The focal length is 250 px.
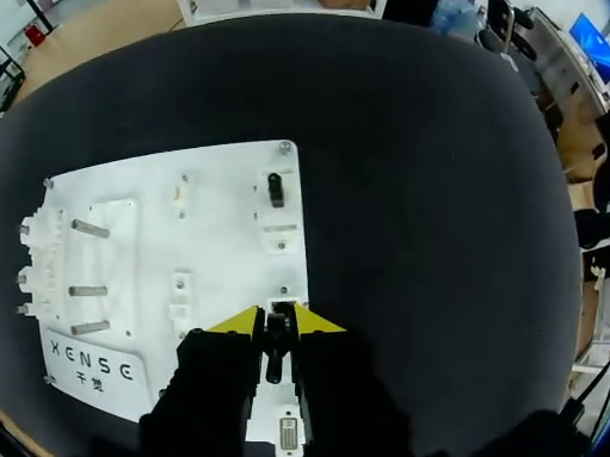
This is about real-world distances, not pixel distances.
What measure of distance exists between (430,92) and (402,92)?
40 mm

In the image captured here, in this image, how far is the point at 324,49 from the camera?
237mm

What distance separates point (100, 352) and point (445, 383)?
0.311 m

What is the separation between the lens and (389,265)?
0.190m

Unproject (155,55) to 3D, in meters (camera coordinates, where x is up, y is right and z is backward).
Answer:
(0.225, -0.190, -0.228)

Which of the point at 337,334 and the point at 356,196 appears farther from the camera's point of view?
the point at 356,196

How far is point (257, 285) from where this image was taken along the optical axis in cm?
17.5

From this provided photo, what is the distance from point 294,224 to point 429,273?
0.120m

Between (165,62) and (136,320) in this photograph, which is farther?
(165,62)

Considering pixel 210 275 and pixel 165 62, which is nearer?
pixel 210 275

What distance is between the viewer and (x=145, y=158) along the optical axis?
19.2 cm

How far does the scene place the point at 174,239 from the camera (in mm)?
178

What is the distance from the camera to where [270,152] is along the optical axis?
0.198 m

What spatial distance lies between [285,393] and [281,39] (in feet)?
1.161

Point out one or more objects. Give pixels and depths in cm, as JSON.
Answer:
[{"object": "multi-pin socket", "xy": [287, 428], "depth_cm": 14.8}]

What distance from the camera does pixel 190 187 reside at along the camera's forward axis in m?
0.186

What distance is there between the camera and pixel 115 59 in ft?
0.744

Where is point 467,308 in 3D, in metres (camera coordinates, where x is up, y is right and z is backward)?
(-0.073, 0.148, -0.186)
